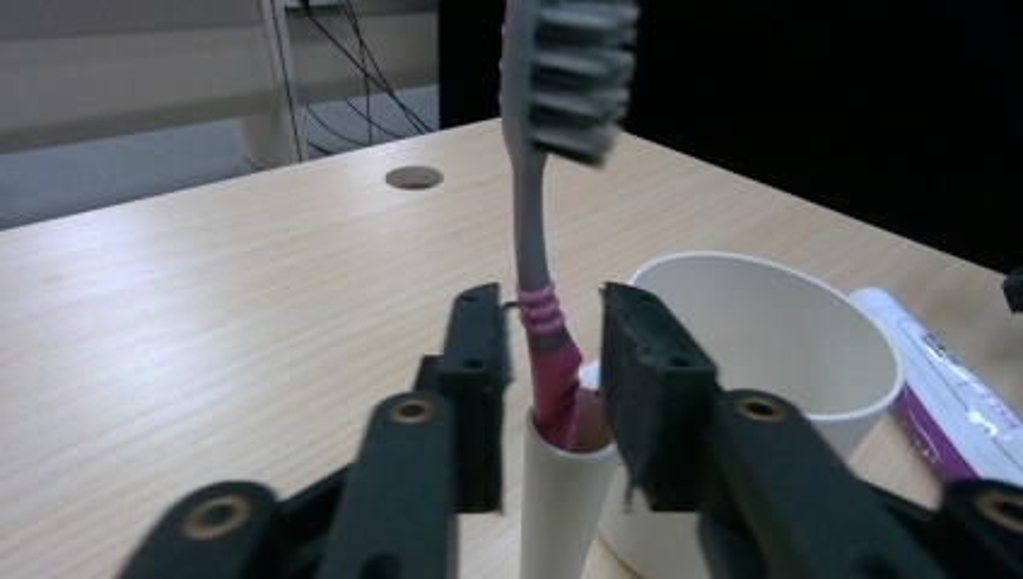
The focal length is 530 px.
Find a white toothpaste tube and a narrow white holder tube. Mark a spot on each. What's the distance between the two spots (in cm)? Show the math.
White toothpaste tube: at (963, 428), depth ≈ 22.5 cm
Narrow white holder tube: at (565, 481), depth ≈ 11.6 cm
Offset across the image ≈ 18.4 cm
Depth offset = 22.5 − 11.6 = 10.9 cm
Total distance = √(offset across the image² + depth offset²) = √(18.4² + 10.9²) = 21.4 cm
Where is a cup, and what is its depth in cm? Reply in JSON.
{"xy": [794, 343], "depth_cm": 18.0}
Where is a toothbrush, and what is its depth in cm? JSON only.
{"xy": [565, 59], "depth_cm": 7.2}
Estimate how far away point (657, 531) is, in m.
0.165
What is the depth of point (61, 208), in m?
1.634
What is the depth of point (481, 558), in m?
0.188
